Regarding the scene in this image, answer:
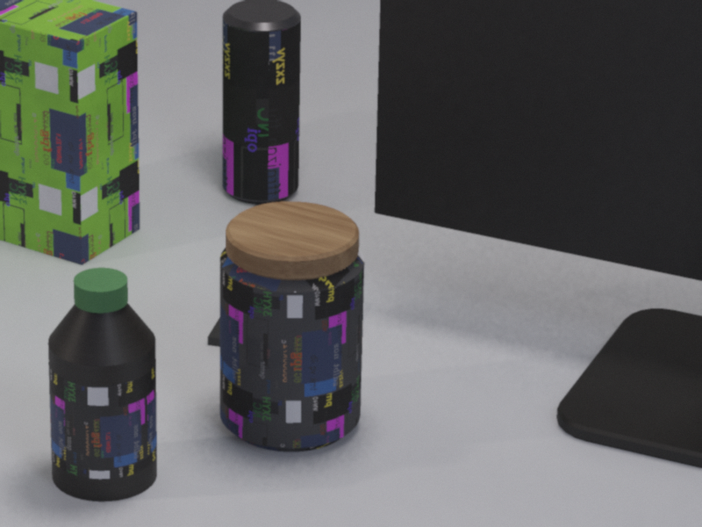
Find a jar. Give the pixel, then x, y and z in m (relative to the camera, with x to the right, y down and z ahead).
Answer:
[290,326], at (-0.034, 0.036, 1.597)

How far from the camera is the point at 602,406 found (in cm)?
167.7

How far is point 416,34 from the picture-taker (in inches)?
66.38

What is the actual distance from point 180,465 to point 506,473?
7.41 inches

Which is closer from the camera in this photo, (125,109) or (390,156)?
(390,156)

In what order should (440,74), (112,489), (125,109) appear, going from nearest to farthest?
(112,489)
(440,74)
(125,109)

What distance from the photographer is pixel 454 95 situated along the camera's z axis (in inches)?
66.62

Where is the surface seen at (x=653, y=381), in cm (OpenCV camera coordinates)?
(18.3, 7.1, 170.5)

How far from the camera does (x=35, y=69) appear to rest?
71.21 inches

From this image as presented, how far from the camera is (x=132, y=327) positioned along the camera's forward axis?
156.0 cm

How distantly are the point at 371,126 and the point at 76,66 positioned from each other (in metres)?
0.336

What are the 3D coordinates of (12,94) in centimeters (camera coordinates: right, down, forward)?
(-21.9, -11.0, 182.7)

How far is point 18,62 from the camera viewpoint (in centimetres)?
181.4

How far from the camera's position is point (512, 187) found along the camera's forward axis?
1.702m

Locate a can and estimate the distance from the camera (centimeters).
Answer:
(261, 101), 190.3 centimeters

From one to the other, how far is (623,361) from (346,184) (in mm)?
321

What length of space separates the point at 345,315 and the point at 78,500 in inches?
7.23

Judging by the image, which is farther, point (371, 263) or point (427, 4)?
point (371, 263)

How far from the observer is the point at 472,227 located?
1.725m
